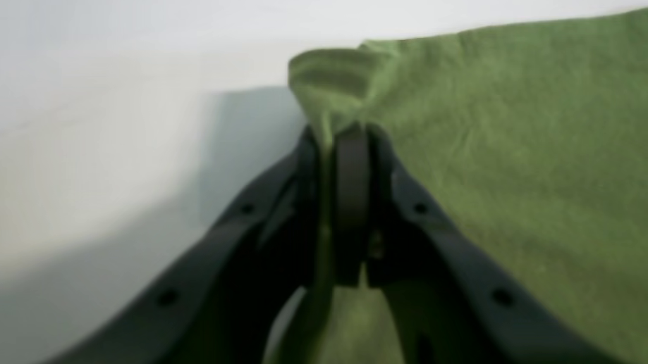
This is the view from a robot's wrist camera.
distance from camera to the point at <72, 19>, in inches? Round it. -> 5in
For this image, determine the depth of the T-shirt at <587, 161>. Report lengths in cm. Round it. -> 14cm
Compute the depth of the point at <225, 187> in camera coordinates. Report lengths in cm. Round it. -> 13cm
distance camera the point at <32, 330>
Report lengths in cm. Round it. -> 12cm
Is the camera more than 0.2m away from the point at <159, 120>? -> nope
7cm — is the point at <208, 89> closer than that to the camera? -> nope
